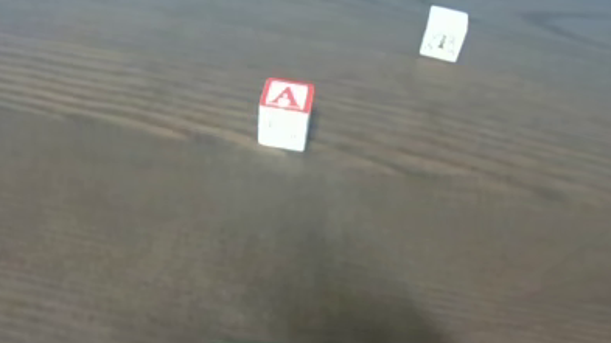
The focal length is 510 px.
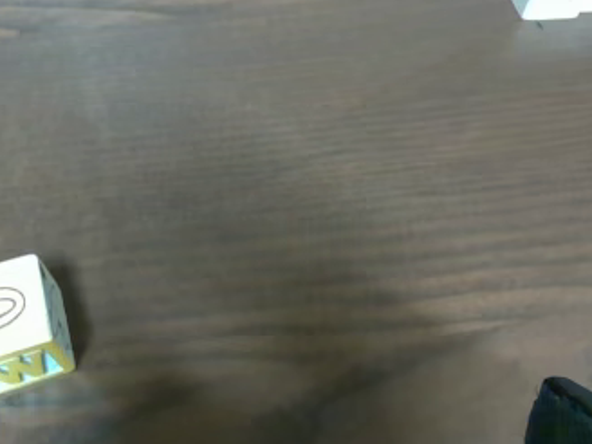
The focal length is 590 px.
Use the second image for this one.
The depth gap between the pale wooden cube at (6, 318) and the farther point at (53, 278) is 40 mm.
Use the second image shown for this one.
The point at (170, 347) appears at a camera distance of 197 mm.
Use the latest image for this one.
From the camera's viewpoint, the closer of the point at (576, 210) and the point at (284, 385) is the point at (284, 385).
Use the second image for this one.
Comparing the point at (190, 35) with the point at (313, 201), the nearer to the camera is the point at (313, 201).
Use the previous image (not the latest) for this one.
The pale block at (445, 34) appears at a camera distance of 399 mm.
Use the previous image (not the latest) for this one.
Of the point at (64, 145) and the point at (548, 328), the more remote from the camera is the point at (64, 145).
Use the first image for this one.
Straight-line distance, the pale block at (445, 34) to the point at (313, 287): 247 mm.
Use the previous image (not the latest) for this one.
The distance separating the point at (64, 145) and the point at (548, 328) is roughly 286 mm.
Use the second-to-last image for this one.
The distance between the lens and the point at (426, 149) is 334 mm.
